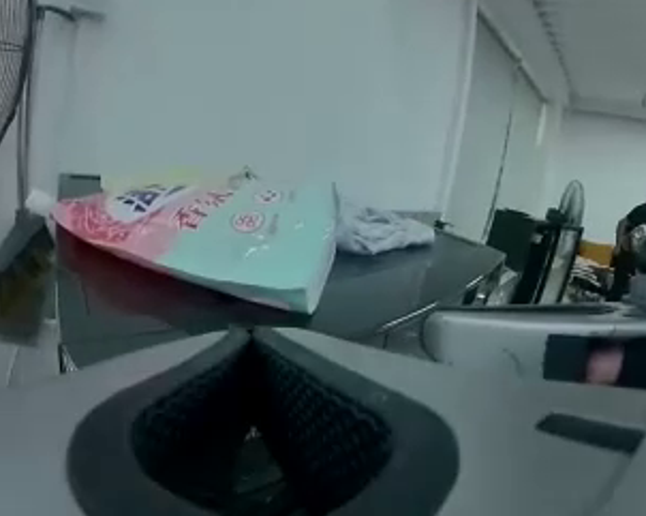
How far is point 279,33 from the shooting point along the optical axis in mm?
816

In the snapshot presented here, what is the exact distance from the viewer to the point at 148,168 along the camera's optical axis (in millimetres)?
717

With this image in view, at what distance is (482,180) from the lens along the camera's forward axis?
9.349 ft

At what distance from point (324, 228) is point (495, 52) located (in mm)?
3111

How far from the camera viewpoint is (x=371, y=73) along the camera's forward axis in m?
1.165

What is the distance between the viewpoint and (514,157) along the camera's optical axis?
3.487 m

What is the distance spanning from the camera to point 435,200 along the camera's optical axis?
6.383 ft

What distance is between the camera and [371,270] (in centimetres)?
34.4

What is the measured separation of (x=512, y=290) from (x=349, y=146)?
4.107 feet

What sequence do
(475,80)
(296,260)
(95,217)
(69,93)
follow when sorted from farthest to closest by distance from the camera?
(475,80)
(69,93)
(95,217)
(296,260)

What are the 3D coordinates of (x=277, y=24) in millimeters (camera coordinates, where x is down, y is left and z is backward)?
(-690, 108, -799)

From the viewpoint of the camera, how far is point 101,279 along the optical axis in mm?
200

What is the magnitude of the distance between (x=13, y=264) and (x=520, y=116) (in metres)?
4.345

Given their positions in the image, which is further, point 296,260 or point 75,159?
point 75,159

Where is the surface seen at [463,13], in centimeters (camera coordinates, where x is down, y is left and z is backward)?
(-136.6, -92.2, -157.8)

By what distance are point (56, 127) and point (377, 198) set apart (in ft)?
4.181

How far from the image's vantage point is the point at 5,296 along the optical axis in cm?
44.1

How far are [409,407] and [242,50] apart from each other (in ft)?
3.110

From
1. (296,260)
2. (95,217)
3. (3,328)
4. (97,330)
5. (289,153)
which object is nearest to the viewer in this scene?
(97,330)

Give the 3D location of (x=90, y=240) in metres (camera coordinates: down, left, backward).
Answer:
(-0.006, 0.186, -0.221)

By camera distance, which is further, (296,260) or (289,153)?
(289,153)

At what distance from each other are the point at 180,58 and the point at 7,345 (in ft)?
2.615

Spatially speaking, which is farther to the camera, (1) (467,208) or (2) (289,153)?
(1) (467,208)
